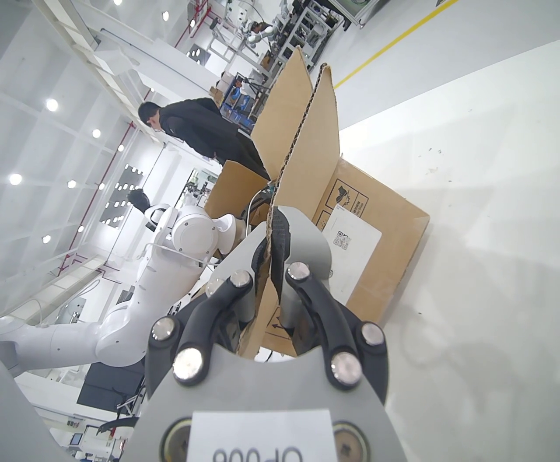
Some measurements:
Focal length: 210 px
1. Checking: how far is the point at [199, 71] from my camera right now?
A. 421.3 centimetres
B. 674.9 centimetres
A.
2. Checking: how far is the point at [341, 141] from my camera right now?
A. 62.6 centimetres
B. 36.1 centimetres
A.
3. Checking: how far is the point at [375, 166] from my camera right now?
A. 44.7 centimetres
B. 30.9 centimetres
A.
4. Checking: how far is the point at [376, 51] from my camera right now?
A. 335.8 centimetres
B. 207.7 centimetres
B.
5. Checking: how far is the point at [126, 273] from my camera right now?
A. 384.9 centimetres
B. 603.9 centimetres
B.
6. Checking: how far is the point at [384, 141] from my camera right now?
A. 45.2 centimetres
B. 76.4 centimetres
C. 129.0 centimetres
A.
